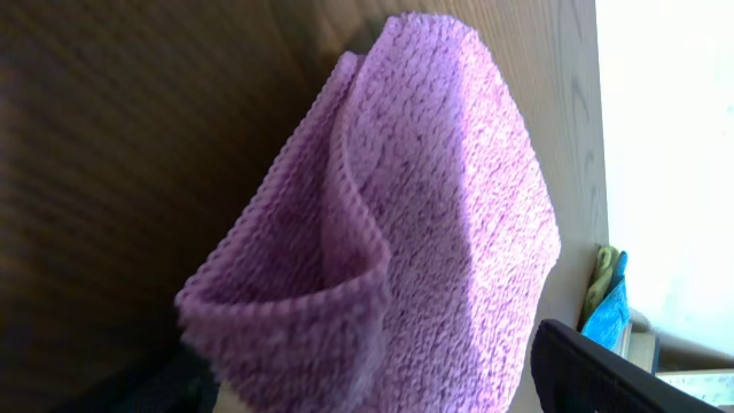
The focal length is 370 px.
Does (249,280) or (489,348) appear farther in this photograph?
(489,348)

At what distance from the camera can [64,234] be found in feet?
0.232

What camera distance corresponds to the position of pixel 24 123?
0.064 m

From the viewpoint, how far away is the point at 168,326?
0.089 metres

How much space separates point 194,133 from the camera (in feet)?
0.286

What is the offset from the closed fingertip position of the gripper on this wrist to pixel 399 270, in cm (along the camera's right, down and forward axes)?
(0.8, -1.8, 0.0)

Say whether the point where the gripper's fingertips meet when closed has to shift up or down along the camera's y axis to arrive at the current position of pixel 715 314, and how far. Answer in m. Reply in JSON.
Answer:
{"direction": "down", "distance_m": 0.228}

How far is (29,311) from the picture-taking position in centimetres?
6.8

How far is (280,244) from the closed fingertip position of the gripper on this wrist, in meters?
0.038

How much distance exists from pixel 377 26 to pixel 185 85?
7.4cm

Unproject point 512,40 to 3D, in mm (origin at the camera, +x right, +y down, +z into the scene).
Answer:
(86, -102, 226)

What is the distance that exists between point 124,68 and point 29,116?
19 mm

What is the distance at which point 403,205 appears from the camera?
0.094 meters

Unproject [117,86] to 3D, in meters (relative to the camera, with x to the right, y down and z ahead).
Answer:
(-0.051, -0.024, 0.074)

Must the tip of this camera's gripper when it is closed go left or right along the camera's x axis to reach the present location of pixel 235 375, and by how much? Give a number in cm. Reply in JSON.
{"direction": "left", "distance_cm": 2.3}

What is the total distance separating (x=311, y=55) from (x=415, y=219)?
58mm

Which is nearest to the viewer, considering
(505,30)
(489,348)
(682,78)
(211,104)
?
(211,104)

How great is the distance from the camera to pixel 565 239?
1.406 feet

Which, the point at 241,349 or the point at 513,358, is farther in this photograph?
the point at 513,358

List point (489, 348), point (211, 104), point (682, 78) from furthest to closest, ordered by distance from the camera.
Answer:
point (682, 78) → point (489, 348) → point (211, 104)

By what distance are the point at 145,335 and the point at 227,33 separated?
0.074m

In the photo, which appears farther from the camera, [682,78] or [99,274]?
[682,78]

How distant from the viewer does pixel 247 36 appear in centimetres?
9.4

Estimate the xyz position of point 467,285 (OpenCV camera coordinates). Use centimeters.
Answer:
(3.0, 2.4, 11.7)

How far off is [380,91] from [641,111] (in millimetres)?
549

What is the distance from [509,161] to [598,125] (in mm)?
448

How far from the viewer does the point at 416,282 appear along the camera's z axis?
0.101 meters
